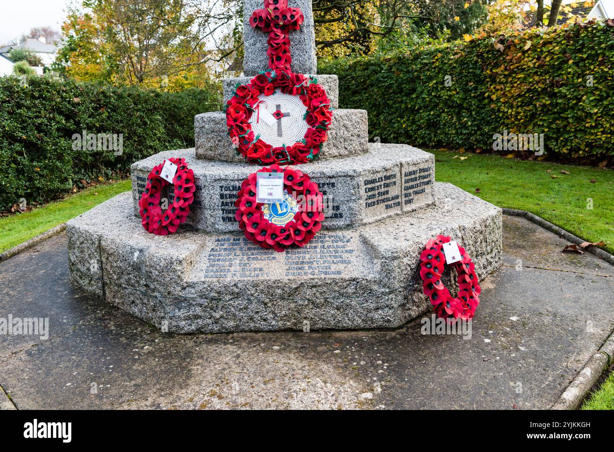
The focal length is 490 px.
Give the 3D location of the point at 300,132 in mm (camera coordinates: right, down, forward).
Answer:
(-69, -934, 4875)

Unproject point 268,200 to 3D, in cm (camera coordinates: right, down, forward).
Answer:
(-33, -22, 414)

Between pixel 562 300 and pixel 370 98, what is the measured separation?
9.17 m

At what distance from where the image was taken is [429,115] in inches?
446

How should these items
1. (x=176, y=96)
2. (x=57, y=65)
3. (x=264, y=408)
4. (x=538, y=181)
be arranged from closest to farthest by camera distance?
1. (x=264, y=408)
2. (x=538, y=181)
3. (x=176, y=96)
4. (x=57, y=65)

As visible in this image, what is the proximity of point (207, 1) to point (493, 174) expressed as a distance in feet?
29.7

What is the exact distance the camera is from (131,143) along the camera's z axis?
10812 millimetres

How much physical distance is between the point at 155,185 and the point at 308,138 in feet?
5.03

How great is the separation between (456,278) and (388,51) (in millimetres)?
10594

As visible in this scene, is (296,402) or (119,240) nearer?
(296,402)

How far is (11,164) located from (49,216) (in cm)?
109

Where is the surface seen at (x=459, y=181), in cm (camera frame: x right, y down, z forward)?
(274, -80, 871)

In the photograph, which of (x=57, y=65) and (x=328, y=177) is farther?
(x=57, y=65)

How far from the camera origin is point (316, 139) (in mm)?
4758

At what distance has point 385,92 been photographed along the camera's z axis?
39.9 ft

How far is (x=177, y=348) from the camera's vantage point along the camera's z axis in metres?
3.67

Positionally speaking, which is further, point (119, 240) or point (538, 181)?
point (538, 181)

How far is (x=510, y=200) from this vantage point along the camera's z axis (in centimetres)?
745

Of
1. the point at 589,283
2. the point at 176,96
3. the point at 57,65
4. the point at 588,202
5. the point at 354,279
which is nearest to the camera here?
the point at 354,279

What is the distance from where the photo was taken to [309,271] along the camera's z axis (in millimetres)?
3854

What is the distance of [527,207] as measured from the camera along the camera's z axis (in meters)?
6.99

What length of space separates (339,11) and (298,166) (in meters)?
11.4

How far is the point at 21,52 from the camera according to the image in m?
50.8
